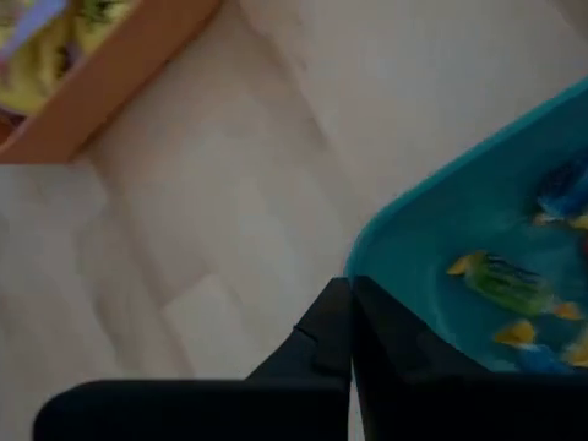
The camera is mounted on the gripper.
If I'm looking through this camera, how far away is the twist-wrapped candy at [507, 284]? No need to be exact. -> 6 in.
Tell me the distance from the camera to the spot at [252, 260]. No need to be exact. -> 8 in.
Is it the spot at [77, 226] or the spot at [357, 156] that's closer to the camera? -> The spot at [357, 156].
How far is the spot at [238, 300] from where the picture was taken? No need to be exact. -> 9 in.
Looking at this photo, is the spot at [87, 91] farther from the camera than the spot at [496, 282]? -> Yes.
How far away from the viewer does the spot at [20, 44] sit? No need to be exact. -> 8 in.
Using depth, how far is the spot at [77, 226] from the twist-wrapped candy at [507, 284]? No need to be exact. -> 10 in.
